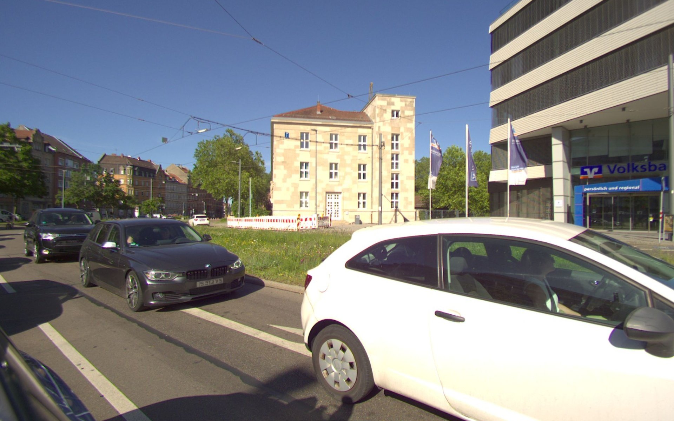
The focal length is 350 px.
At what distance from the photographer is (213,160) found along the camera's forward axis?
231 feet

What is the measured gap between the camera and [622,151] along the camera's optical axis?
89.5 feet

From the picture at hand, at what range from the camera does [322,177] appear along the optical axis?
42.5m

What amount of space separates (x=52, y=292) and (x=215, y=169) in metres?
61.6

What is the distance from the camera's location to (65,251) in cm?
1068

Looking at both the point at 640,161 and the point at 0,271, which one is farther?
the point at 640,161

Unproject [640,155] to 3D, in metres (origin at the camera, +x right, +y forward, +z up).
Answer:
(23.26, 26.35, 3.96)

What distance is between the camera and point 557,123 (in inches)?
1078

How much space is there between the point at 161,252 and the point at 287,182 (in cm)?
3632

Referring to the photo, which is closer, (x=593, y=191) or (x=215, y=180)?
(x=593, y=191)

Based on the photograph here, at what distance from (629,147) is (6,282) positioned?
36.3 meters

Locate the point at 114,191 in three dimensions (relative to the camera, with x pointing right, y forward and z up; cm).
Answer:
(-4409, 7099, 355)

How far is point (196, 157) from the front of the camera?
63959 mm

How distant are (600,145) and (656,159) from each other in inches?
143

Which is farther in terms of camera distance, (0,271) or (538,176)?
(538,176)

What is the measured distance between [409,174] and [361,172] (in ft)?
19.3

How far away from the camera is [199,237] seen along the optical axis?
707cm

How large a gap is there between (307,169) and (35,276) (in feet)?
115

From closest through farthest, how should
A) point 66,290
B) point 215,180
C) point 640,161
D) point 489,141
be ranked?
point 66,290, point 640,161, point 489,141, point 215,180

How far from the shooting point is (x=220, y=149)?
6611 cm

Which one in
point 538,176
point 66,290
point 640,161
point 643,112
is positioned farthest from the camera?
point 538,176

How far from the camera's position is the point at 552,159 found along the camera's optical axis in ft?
93.9

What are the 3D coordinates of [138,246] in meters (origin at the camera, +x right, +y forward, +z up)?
(-3.85, 6.97, -0.71)
